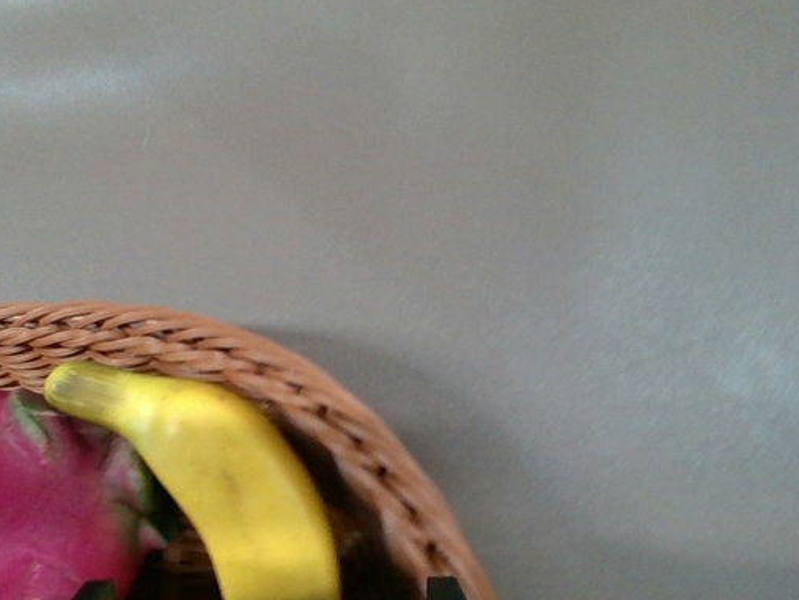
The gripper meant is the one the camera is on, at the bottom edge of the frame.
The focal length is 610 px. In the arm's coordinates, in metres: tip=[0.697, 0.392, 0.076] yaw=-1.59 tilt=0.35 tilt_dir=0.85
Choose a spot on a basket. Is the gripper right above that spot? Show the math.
Basket: at (324, 429)
Going straight down, the gripper lands at: (286, 586)
Offset right in the picture: about 0.012 m
Offset up in the picture: about 0.045 m
Picture right, in the arm's axes = (cos(yaw), sin(yaw)) = (cos(-1.59), sin(-1.59)) = (-0.019, -1.000)
Picture up, in the arm's axes = (-sin(yaw), cos(yaw)) = (1.000, -0.019)
Move = offset right * picture right + offset up * picture up = 0.012 * (-0.019, -1.000) + 0.045 * (1.000, -0.019) = (0.045, -0.013) m
Target = tip + move = (0.697, 0.392) + (0.045, -0.013) = (0.742, 0.379) m
Length of the move = sqrt(0.045^2 + (-0.013)^2) = 0.047 m
Lined up (within 0.02 m)? 0.047 >= 0.02, so no
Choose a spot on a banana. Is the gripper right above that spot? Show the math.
Banana: at (254, 545)
Going straight down, the gripper lands at: (286, 586)
Offset right in the picture: about -0.009 m
Offset up in the picture: about 0.013 m
Picture right, in the arm's axes = (cos(yaw), sin(yaw)) = (cos(-1.59), sin(-1.59)) = (-0.019, -1.000)
Picture up, in the arm's axes = (-sin(yaw), cos(yaw)) = (1.000, -0.019)
Move = offset right * picture right + offset up * picture up = -0.009 * (-0.019, -1.000) + 0.013 * (1.000, -0.019) = (0.013, 0.009) m
Target = tip + move = (0.697, 0.392) + (0.013, 0.009) = (0.710, 0.401) m
Length of the move = sqrt(0.013^2 + 0.009^2) = 0.016 m
Lined up (within 0.02 m)? 0.016 < 0.02, so yes
